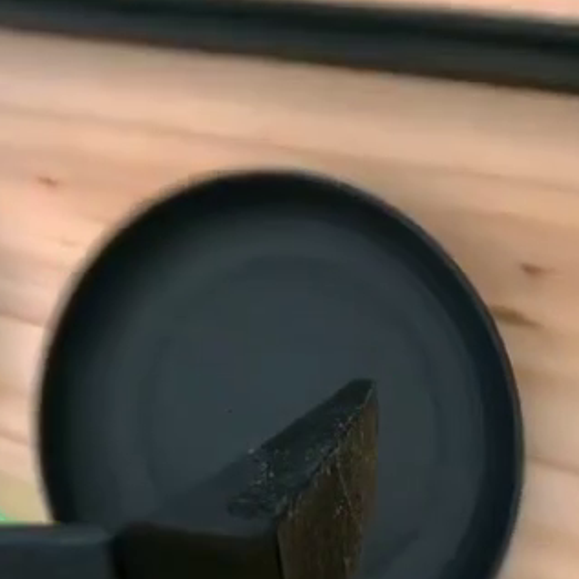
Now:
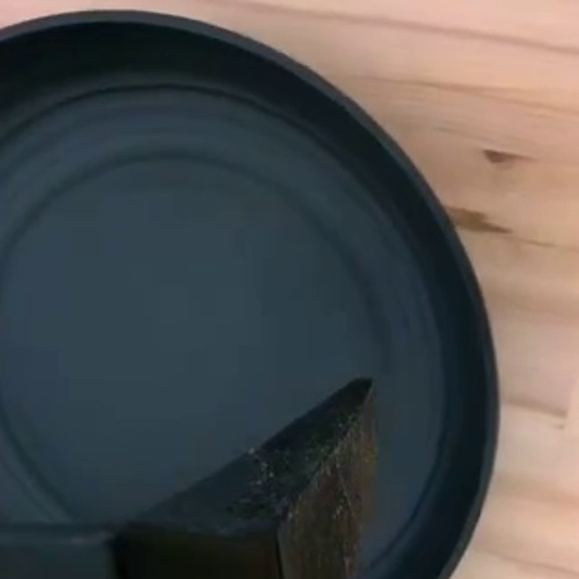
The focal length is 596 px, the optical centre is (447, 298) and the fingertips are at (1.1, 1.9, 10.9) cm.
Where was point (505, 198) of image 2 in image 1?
[537, 300]
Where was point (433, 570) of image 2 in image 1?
out of view
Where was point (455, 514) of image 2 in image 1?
[487, 554]
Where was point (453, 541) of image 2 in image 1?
[484, 575]
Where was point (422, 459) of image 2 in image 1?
[467, 507]
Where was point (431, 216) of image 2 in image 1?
[473, 307]
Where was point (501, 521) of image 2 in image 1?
[532, 567]
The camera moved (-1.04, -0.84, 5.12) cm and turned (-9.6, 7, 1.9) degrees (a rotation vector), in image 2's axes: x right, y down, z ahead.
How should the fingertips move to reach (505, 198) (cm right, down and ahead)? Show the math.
Match in image 1: (537, 300)
Lens distortion: small
Corrected for the turn = (537, 300) rotated by (9.6, -7, -1.9) degrees = (462, 198)
Shift in x = 462 - 505 = -43 px
Pixels from centre = 462 - 447 = 15 px
Depth = (focal length · move right - pixels from centre · move ahead) / shift = (596 · (-1.04) - 15 · 5.12) / (-43) = (-619.84 - 76.8) / (-43) = -696.64 / (-43) = 16.2 cm
Right of the camera = (x - centre x) · depth / focal length = (505 - 447) · 16.2 / 596 = 1.6 cm
Down from the camera = (y - centre y) · depth / focal length = (198 - 298) · 16.2 / 596 = -2.7 cm
Offset = (right, down, depth) - fingertips = (1.6, -2.7, 16.2) - (1.1, 1.9, 10.9) = (0.5, -4.6, 5.3) cm
Would the fingertips close on that exact spot? no
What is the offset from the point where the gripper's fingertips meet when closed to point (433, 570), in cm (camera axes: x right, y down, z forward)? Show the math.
Match in image 1: out of view, so can't triangulate
Estimated depth ≈ 16.9 cm
Right of the camera = (x - centre x) · depth / focal length = (433 - 447) · 16.9 / 596 = -0.4 cm
Down from the camera = (y - centre y) · depth / focal length = (570 - 298) · 16.9 / 596 = 7.7 cm
Offset = (right, down, depth) - fingertips = (-0.4, 7.7, 16.9) - (1.1, 1.9, 10.9) = (-1.5, 5.8, 6.0) cm
Would the fingertips close on that exact spot? no
